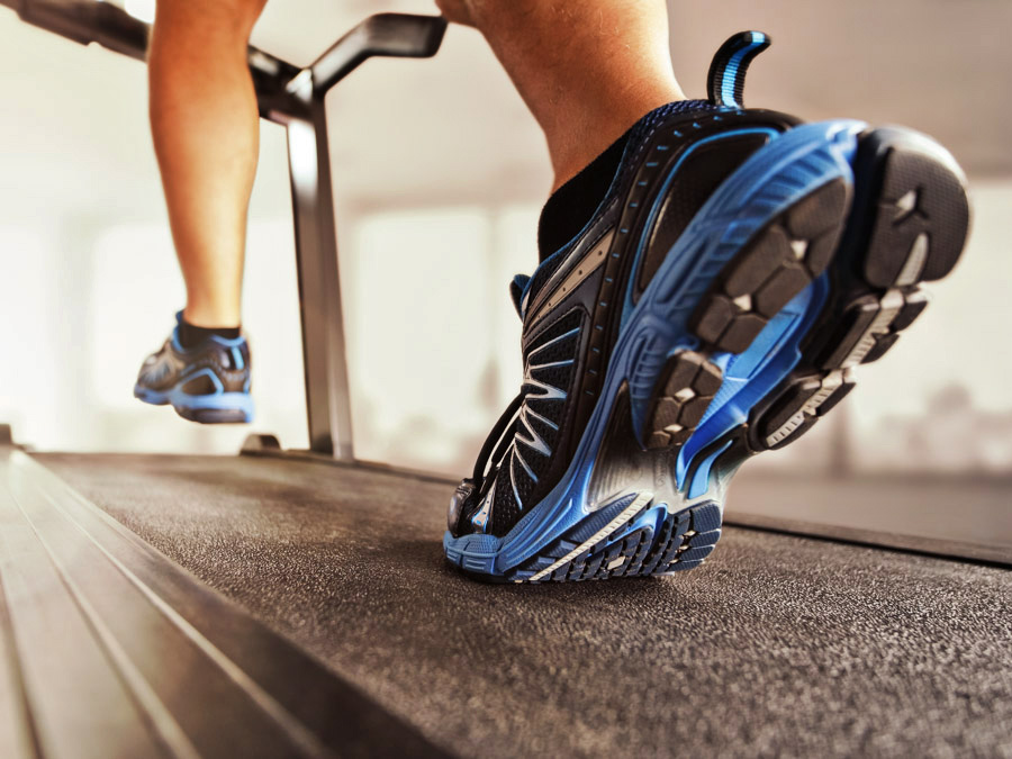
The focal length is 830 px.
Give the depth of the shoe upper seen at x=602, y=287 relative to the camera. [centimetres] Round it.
36 centimeters
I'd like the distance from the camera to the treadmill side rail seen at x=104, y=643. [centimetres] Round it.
27 centimeters
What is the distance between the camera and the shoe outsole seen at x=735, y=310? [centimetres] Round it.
30 centimeters
